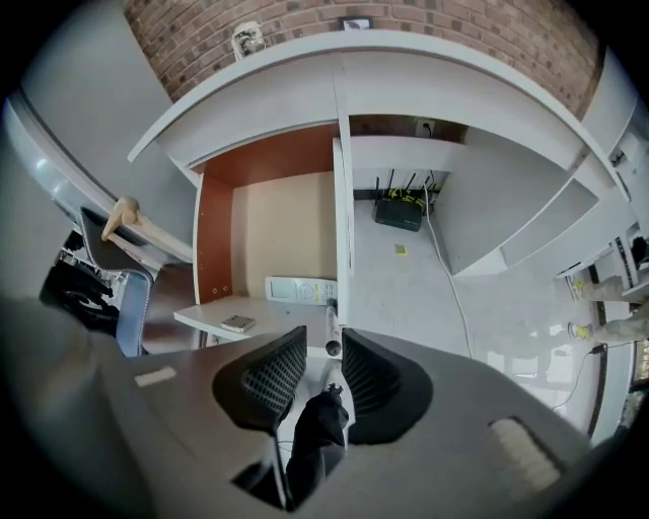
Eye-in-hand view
Query: does pixel column 374, row 187 sit further than 100 cm away from the lens
Return a boolean.
Result: False
Query: Of pixel column 368, row 207 and the white drawer located at column 208, row 316, which is a longer way from the camera?
Result: Pixel column 368, row 207.
Query: how far between pixel column 327, row 136 and the white drawer located at column 208, row 316
(in cm)
Result: 32.7 cm.
